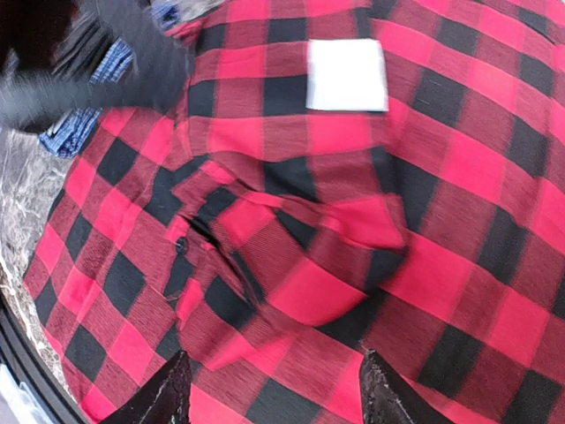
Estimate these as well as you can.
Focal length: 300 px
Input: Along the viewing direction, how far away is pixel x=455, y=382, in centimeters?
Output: 14.0
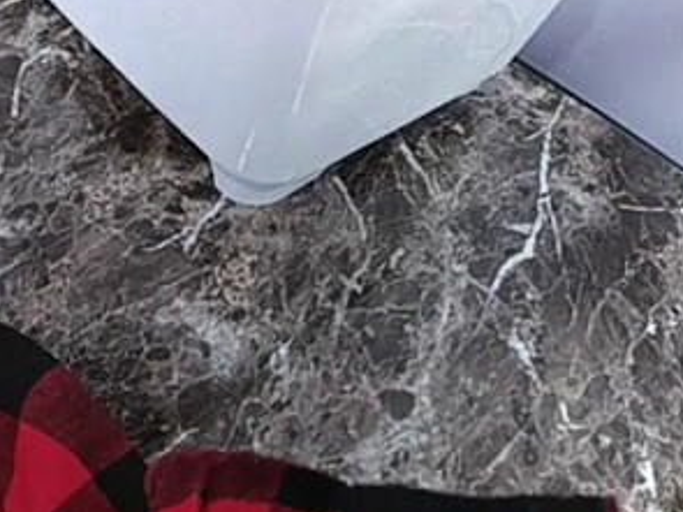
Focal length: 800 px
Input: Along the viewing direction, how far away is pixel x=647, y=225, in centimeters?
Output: 47.7
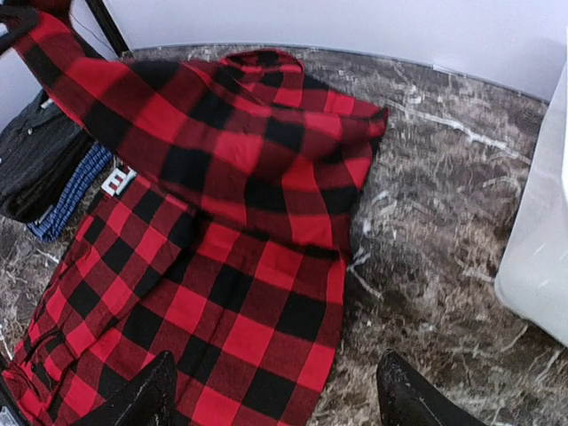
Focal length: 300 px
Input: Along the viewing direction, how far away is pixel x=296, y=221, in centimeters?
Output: 27.4
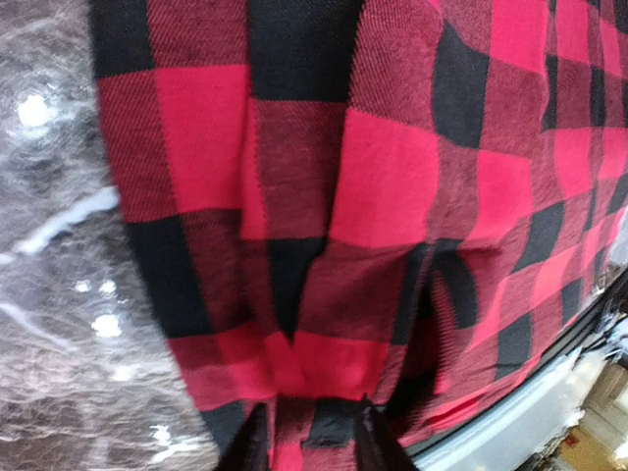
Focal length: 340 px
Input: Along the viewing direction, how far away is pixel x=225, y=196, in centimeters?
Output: 9.1
